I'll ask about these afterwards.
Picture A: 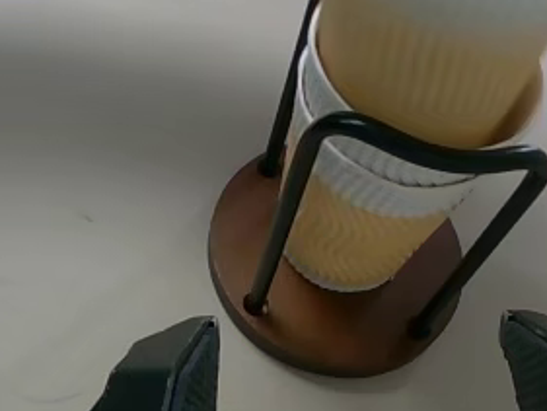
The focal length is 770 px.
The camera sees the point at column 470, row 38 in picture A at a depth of 7.3 in.
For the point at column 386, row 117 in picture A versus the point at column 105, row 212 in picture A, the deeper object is the point at column 105, row 212 in picture A.
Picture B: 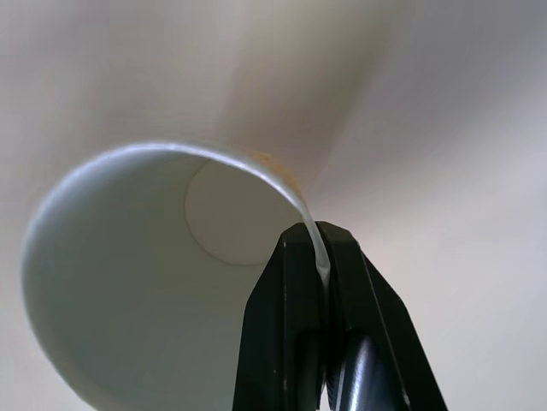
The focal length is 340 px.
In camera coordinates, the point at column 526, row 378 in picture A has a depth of 3.8 in.
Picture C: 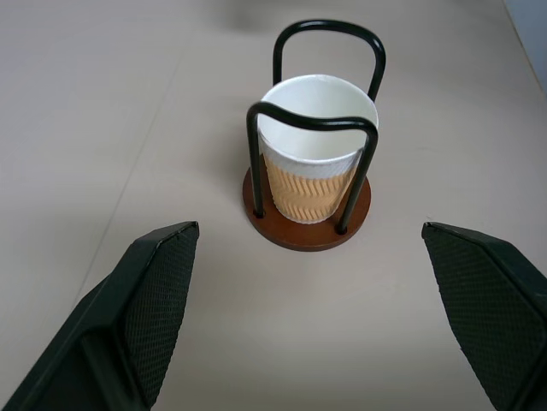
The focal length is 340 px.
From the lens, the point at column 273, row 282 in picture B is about 2.6 in away.
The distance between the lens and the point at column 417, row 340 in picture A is 11.5 in.
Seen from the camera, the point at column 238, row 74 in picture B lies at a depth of 6.9 in.
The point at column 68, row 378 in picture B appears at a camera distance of 2.8 in.
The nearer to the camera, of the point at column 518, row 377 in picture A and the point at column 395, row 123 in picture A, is the point at column 518, row 377 in picture A.
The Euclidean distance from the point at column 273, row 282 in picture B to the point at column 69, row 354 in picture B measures 1.9 in.
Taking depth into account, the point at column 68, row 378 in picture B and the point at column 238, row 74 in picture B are 6.0 in apart.
